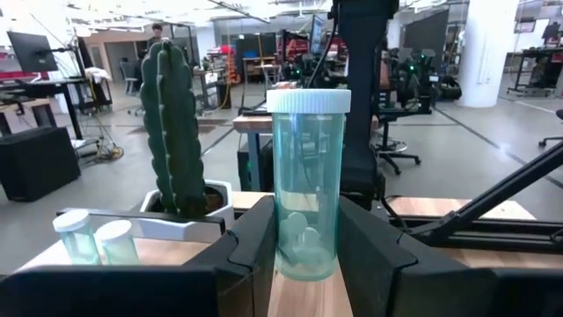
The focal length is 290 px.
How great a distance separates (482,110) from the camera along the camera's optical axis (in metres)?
4.75

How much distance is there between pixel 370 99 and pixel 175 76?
0.32m

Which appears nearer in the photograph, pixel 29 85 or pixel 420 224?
pixel 420 224

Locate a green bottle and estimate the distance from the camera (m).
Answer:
(306,180), 0.090 m

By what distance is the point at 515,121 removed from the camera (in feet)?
13.22

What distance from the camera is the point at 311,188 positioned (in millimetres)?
91

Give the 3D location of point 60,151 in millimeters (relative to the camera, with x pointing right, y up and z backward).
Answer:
(-2173, 96, -2746)

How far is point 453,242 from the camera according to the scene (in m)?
0.49

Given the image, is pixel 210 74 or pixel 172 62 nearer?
pixel 172 62

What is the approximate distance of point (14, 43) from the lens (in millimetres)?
2939

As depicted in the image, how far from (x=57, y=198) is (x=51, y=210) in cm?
23.7

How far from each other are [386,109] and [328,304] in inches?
59.79

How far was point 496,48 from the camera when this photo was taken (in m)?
4.40

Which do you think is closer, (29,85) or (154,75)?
(154,75)

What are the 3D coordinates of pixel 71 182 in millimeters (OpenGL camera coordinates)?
(-2150, -222, -2866)

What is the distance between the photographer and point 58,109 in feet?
12.34

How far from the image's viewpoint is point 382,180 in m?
0.51

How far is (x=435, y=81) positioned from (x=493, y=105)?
4.77 meters
